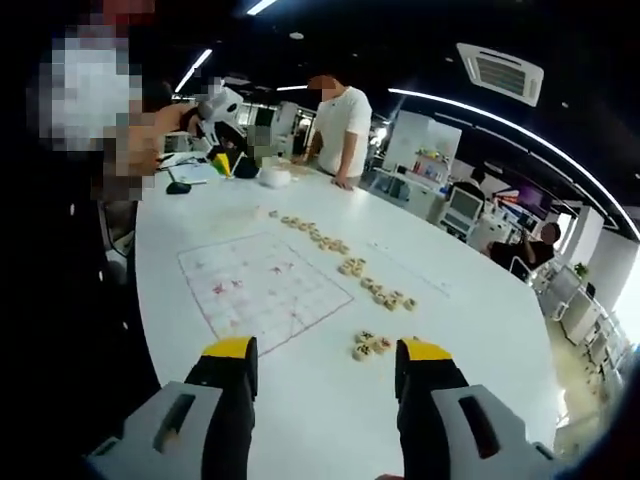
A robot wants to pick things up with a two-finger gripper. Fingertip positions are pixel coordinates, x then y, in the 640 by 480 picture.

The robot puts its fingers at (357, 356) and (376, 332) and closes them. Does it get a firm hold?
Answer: No

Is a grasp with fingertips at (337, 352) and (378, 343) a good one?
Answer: No

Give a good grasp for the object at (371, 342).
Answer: [[358, 329], [377, 359]]

